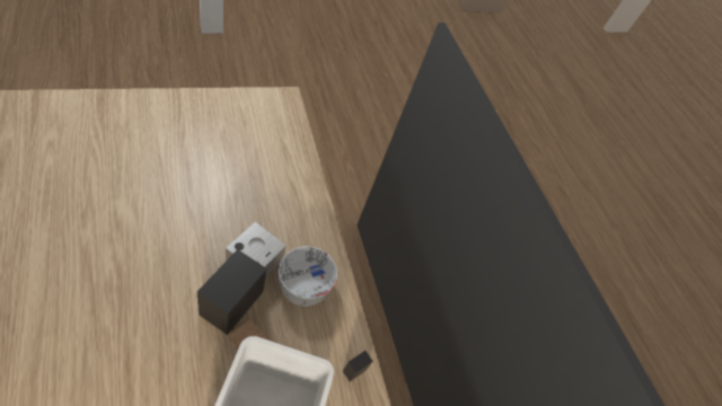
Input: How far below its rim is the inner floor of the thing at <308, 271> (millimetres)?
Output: 45 millimeters
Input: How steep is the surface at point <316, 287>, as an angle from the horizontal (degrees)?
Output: 0°
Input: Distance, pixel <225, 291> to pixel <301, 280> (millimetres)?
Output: 174 millimeters
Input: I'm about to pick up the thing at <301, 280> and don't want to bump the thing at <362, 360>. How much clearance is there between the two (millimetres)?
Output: 119 millimeters
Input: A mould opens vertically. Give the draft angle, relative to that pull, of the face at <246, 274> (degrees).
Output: 90°
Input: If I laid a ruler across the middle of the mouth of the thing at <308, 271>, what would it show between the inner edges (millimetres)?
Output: 103 millimeters
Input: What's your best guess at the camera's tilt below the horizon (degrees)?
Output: 52°
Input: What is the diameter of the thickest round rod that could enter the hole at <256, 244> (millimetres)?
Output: 29 millimeters
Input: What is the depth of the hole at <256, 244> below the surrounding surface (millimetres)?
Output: 6 millimeters
